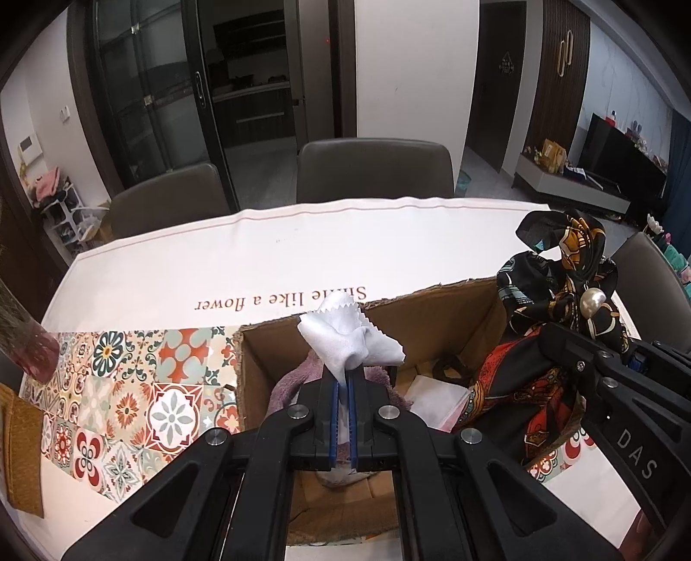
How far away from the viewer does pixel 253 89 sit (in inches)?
87.01

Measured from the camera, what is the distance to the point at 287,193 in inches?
77.05

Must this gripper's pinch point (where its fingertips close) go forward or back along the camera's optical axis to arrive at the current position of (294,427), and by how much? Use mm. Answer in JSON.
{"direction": "back", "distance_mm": 59}

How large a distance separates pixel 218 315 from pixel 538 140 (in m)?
2.834

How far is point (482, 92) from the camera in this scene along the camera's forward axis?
218.0 cm

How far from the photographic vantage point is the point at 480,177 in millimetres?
2257

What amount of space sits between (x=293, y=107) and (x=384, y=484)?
163.6cm

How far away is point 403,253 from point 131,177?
1.808m

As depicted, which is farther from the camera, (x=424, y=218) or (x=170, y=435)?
(x=424, y=218)

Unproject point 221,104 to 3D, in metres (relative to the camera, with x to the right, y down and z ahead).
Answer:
(-1.453, -2.283, 2.350)

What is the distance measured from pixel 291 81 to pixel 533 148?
216.0 centimetres

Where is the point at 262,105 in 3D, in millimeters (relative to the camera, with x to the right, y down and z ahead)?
(-944, -2237, 2465)

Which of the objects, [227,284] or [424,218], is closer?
[227,284]

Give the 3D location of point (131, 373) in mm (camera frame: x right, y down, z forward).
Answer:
(-332, 125, 307)

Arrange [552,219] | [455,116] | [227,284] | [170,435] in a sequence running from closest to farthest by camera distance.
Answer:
[552,219] < [170,435] < [227,284] < [455,116]

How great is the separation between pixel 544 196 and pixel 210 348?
2728mm

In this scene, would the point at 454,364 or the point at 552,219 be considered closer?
the point at 552,219

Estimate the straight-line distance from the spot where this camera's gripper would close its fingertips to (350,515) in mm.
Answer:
150

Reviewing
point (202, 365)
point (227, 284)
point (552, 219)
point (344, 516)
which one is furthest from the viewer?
point (227, 284)

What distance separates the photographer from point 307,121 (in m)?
1.264

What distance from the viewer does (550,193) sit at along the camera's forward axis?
5.746 ft

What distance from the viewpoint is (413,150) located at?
54.1cm

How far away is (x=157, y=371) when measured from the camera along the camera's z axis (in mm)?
313

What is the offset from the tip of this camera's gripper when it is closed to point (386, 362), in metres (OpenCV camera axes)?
(0.023, 0.001, 0.002)

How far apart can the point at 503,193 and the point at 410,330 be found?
2541 mm

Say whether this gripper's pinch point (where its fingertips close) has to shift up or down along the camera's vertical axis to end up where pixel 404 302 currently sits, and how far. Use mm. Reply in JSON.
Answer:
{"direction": "up", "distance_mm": 28}

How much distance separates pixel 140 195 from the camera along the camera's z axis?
0.501 m
